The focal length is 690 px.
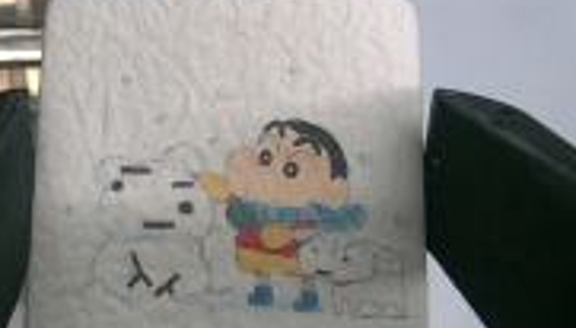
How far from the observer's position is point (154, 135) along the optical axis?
88 millimetres

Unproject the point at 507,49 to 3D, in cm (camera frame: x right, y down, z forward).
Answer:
(11.5, -6.2, 38.9)

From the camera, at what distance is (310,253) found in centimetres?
8.9

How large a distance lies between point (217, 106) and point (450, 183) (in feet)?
0.10

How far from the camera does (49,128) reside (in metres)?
0.09

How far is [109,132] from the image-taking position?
0.09 meters

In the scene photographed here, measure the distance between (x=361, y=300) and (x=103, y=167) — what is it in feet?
0.12

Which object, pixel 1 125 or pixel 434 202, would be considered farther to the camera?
pixel 434 202

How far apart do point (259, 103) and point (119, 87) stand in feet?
0.06

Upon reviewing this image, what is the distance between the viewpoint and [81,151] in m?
0.09

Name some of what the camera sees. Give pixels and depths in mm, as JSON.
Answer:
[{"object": "white square card", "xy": [230, 183], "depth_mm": 89}]

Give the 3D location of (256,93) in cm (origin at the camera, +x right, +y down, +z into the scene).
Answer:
(-0.4, -0.9, 9.0)

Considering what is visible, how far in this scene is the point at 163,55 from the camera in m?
0.09

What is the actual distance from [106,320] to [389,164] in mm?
41

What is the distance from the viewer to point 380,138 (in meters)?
0.09

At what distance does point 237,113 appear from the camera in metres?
0.09
